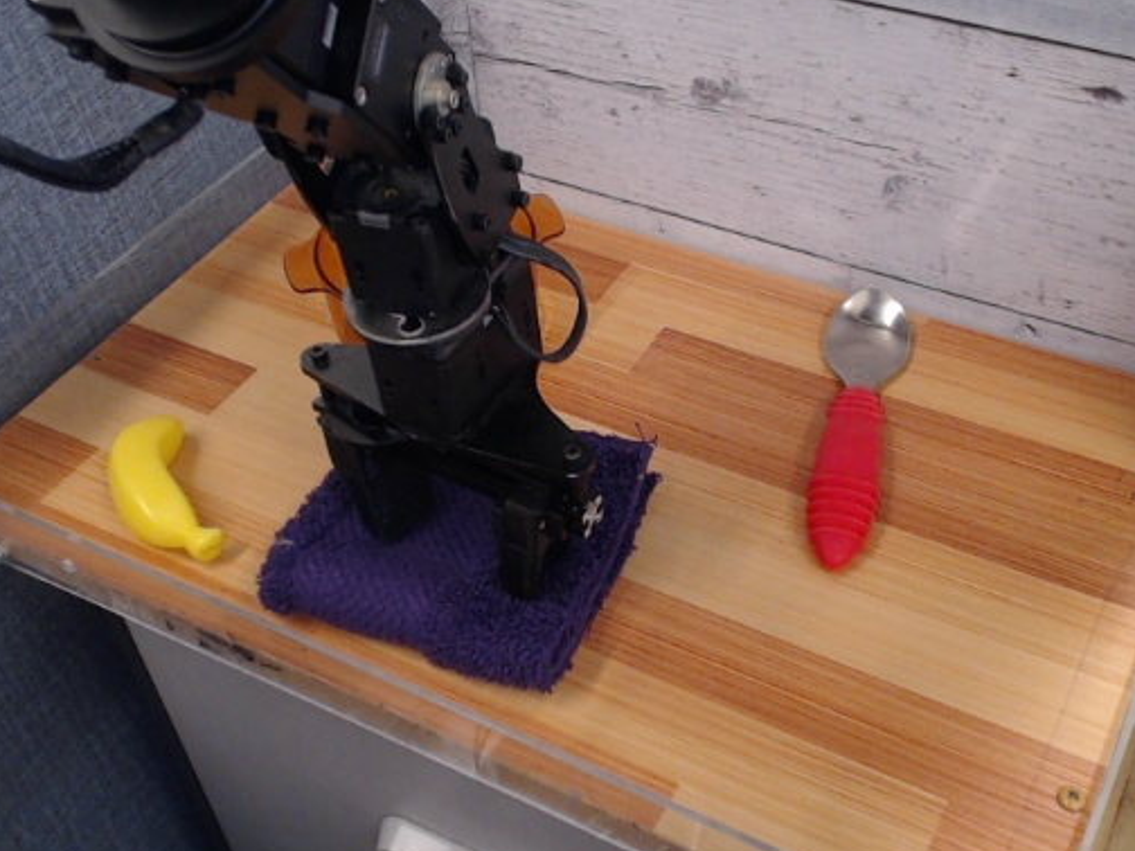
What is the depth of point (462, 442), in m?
0.390
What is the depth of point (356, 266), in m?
0.351
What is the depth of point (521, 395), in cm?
40.2
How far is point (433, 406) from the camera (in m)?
0.382
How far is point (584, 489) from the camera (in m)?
0.391
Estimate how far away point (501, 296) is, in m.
0.380
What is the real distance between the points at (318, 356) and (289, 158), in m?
0.098
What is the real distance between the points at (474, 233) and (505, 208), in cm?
1.9
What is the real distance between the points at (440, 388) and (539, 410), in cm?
3.5
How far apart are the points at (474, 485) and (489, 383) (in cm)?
3.8
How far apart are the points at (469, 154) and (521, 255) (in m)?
0.054
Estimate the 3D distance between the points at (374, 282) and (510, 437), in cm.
6.3
